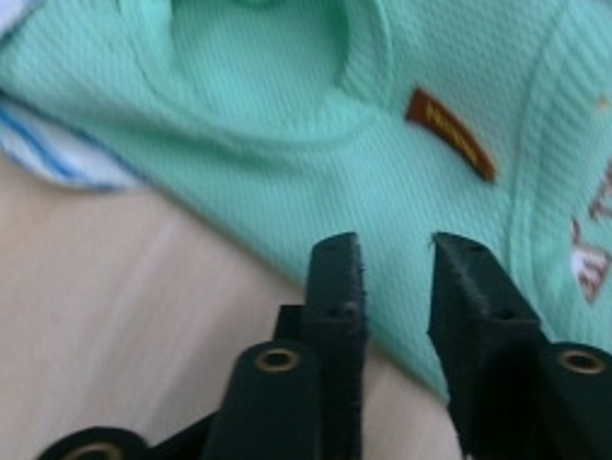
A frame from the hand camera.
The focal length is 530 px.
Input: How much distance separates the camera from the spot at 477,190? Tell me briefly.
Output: Maybe 5.1 in.
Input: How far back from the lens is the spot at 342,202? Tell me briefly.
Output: Approximately 5.0 in.
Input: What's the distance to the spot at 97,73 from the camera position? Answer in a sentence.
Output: I'd say 4.5 in.
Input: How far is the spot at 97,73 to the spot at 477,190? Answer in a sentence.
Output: They're about 3.6 in apart.
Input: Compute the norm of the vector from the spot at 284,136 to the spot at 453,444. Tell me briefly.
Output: roughly 3.4 in
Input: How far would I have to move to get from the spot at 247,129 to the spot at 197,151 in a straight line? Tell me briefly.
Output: Close to 0.6 in.
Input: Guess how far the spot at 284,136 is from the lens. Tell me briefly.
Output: About 5.0 in from the camera.
